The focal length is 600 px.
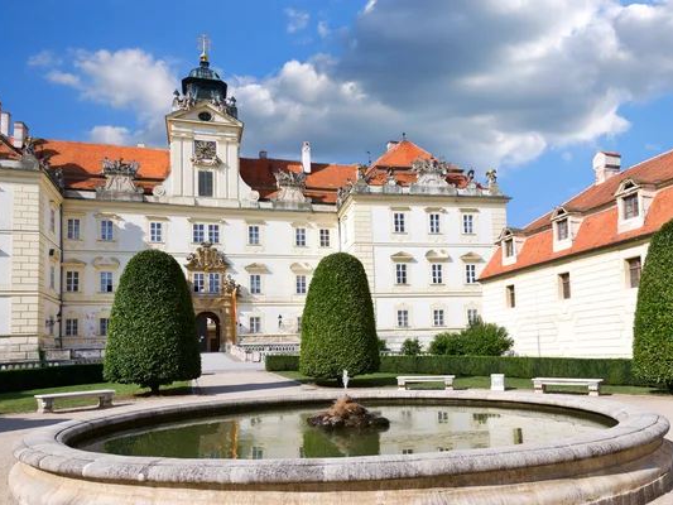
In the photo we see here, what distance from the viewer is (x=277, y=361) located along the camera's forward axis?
87.4 feet

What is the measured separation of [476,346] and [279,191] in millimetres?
20181

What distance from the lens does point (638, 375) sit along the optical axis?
15.4 metres

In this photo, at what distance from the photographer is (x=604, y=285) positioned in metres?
20.9

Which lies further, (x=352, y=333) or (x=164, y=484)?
(x=352, y=333)

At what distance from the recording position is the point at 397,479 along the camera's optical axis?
17.4 ft

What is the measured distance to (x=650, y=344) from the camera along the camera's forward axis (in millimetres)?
14921

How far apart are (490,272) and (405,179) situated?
13076 millimetres

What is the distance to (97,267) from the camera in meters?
36.5

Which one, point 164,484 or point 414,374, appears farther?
point 414,374

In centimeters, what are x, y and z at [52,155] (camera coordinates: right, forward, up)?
(-1840, 3938, 626)

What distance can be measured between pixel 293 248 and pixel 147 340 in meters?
22.4

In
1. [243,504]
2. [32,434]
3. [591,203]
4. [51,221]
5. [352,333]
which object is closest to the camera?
[243,504]

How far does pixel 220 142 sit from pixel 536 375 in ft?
86.5

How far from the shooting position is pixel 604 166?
2643 cm

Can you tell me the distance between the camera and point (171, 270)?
18.7 m

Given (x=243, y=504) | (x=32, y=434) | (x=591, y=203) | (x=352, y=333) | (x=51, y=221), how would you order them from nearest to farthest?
(x=243, y=504) < (x=32, y=434) < (x=352, y=333) < (x=591, y=203) < (x=51, y=221)

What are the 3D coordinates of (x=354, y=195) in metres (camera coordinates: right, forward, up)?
(1.10, 37.20, 3.57)

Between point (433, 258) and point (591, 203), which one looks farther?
point (433, 258)

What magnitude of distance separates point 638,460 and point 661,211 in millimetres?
14582

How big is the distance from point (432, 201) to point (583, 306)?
18046 mm

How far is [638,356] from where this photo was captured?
15345 mm

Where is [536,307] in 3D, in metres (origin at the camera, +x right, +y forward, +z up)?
(8.36, 24.93, -2.30)
